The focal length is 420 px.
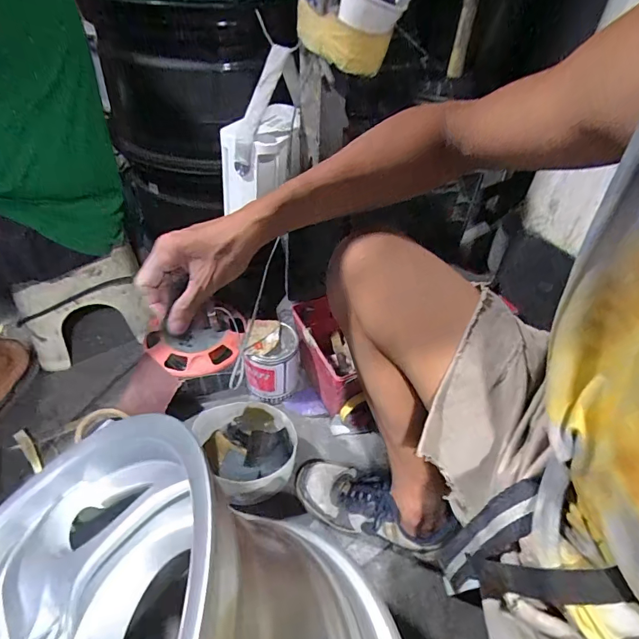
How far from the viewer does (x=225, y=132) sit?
2.002 ft

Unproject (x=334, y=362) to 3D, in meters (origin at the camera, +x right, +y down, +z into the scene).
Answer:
(0.031, 0.090, 0.885)

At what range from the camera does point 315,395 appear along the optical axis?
839 millimetres

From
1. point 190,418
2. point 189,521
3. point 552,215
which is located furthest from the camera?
point 190,418

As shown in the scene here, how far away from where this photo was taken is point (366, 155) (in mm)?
419

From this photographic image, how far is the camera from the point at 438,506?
22.71 inches

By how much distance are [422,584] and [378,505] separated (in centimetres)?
14.0

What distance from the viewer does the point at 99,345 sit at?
879 mm

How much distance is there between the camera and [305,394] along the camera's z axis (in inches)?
32.89

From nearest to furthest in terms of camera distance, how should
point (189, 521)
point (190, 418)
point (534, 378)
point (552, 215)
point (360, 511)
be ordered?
point (189, 521) → point (534, 378) → point (360, 511) → point (552, 215) → point (190, 418)

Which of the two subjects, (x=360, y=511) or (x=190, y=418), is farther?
(x=190, y=418)

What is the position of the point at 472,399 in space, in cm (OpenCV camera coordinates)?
(15.9, 8.4, 43.7)

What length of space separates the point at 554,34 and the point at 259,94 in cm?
77.3

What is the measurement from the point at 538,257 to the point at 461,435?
18.67 inches

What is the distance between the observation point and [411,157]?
0.426 meters

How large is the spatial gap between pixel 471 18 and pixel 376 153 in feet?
1.826

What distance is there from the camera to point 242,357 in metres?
0.763

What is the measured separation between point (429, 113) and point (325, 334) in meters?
0.513

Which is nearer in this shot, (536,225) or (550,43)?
(536,225)

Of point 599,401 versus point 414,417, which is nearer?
point 599,401

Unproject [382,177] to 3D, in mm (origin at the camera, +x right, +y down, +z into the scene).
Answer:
(64, -146, 431)

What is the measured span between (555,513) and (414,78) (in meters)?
1.053

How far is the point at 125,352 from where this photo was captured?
0.890 metres
